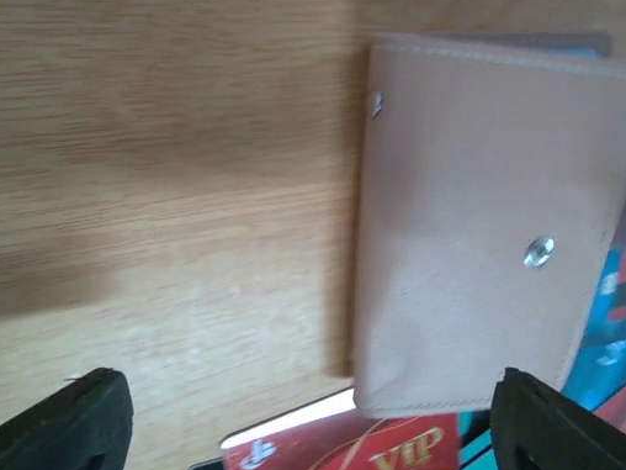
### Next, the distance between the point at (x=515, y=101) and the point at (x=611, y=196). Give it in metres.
0.043

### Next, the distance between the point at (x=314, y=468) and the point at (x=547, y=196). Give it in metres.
0.110

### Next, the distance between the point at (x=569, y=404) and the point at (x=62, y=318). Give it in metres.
0.105

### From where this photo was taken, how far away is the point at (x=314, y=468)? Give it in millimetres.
157

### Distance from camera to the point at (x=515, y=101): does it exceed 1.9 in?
Yes.

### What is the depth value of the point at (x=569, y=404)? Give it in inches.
3.1

